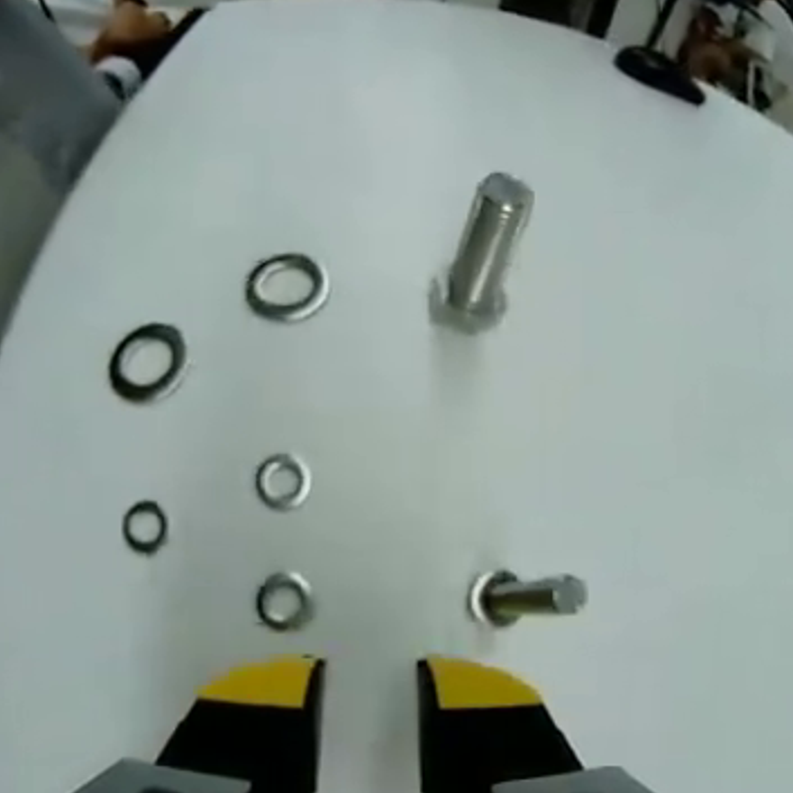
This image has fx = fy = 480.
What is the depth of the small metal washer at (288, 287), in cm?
20.0
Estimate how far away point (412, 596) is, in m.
0.15
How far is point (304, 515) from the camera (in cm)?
16.1
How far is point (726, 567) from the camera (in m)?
0.15
